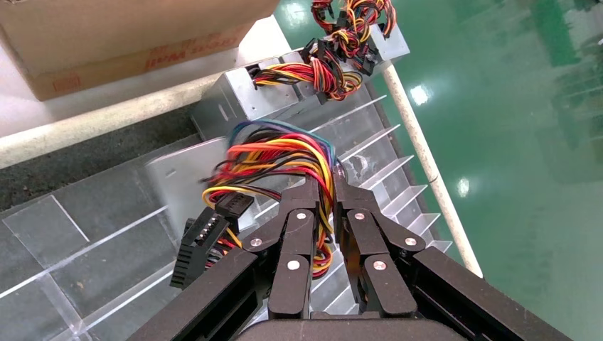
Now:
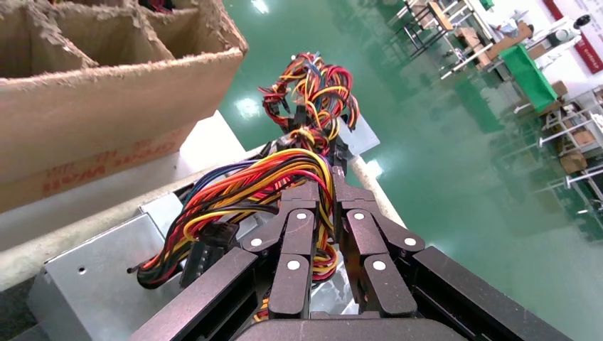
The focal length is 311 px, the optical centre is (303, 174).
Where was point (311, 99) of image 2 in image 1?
[352, 6]
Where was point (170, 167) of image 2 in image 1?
[231, 60]
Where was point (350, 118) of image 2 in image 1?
[386, 27]
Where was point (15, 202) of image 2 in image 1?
[128, 73]
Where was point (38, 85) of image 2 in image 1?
out of view
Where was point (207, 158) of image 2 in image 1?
[261, 55]
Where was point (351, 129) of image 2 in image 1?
[385, 37]
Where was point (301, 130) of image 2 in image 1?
[339, 31]
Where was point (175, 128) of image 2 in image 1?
[239, 25]
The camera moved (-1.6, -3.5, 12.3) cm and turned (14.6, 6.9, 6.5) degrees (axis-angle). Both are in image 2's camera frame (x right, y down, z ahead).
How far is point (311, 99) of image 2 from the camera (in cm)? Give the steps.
Match in image 1: (352, 6)
Lens distortion: small
Corrected for the turn = (352, 6) rotated by (-14.6, -6.9, -6.5) degrees = (298, 97)
Disparity in x = 298 − 311 = -13 px
Pixels from centre = 298 − 303 = -5 px
Depth = (focal length × move right − pixels from centre × move ahead) ÷ disparity = (311 × (-1.6) − (-5) × 12.3) ÷ (-13) = (-497.6 − (-61.5)) ÷ (-13) = -436.1 ÷ (-13) = 33.5 cm
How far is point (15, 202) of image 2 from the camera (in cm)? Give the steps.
Match in image 1: (128, 73)
Lens distortion: small
Corrected for the turn = (128, 73) rotated by (-14.6, -6.9, -6.5) degrees = (77, 174)
Disparity in x = 77 − 15 = 62 px
Pixels from centre = 77 − 303 = -226 px
Depth = (focal length × move right − pixels from centre × move ahead) ÷ disparity = (311 × (-1.6) − (-226) × 12.3) ÷ 62 = (-497.6 − (-2779.8)) ÷ 62 = 2282.2 ÷ 62 = 36.8 cm
